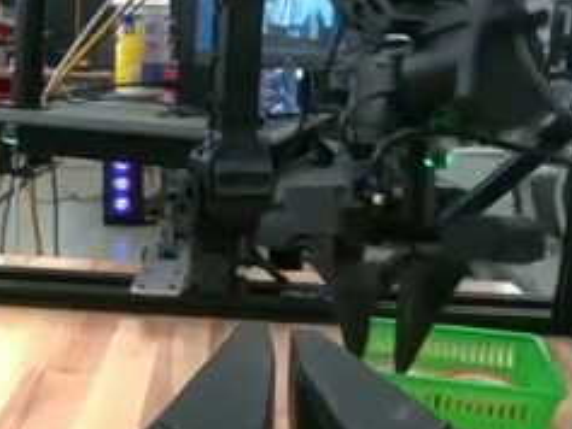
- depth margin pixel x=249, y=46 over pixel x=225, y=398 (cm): 64.2
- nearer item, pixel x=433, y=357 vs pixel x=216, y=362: pixel x=216, y=362
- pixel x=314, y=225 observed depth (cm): 49.4
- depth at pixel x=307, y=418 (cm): 9.2
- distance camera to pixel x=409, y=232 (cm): 49.0
